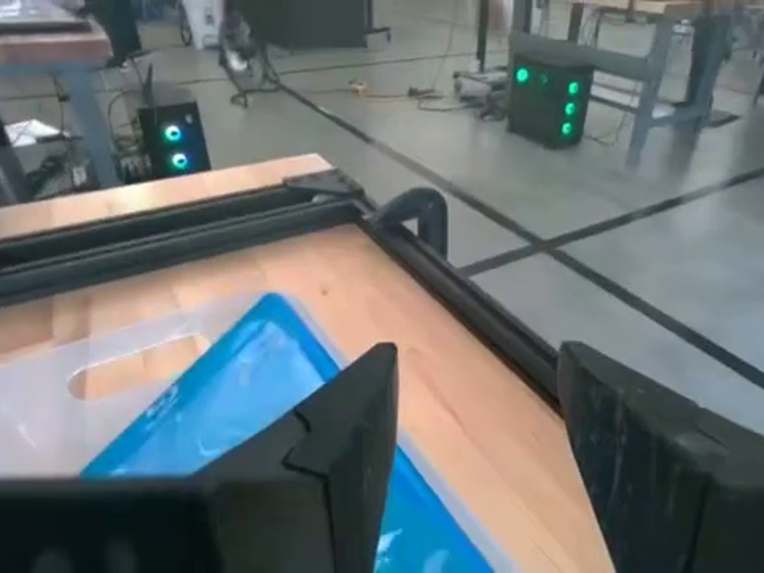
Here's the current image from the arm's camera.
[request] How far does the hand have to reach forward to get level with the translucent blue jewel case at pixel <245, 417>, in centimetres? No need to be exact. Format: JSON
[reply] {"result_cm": 7}
